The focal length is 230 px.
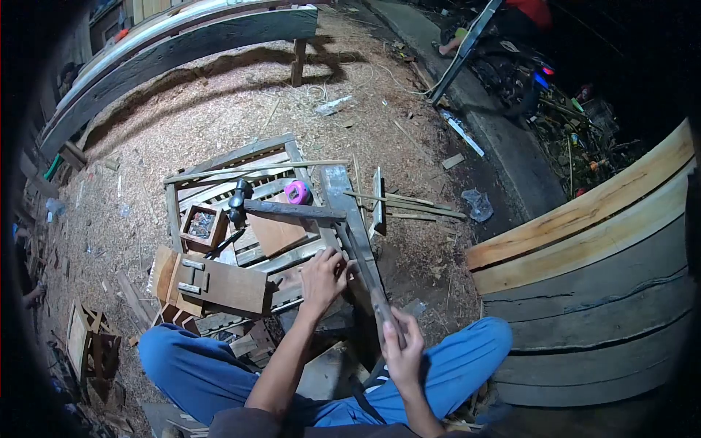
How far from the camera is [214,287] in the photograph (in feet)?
1.27

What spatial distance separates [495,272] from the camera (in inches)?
34.77

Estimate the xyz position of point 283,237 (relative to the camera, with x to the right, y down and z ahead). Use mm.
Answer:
(-174, 27, 495)

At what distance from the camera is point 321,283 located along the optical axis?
0.44 m

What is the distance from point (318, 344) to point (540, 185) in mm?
1986

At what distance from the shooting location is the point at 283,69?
1125 millimetres

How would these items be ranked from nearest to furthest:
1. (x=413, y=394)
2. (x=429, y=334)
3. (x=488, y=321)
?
(x=413, y=394), (x=488, y=321), (x=429, y=334)

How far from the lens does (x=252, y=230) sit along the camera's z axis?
49.0cm

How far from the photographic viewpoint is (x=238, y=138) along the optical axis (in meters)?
0.96

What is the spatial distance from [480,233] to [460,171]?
1.343 feet

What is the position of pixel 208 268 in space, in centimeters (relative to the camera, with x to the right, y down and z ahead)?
(-32.0, 9.3, 39.5)

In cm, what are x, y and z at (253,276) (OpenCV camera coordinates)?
(-21.8, 10.5, 42.2)

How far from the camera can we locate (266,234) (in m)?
0.49

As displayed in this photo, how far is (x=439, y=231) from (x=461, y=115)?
46.86 inches

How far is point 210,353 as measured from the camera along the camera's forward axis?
0.25 metres

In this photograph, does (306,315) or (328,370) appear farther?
(328,370)

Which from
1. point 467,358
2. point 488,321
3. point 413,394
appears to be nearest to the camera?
point 413,394

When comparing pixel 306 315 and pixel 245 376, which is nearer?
pixel 245 376

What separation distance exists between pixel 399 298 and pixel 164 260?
877mm

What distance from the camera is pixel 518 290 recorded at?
78.6 cm

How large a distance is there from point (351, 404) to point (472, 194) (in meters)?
1.26

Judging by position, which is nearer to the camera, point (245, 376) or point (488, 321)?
point (245, 376)

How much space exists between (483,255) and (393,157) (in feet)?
2.21
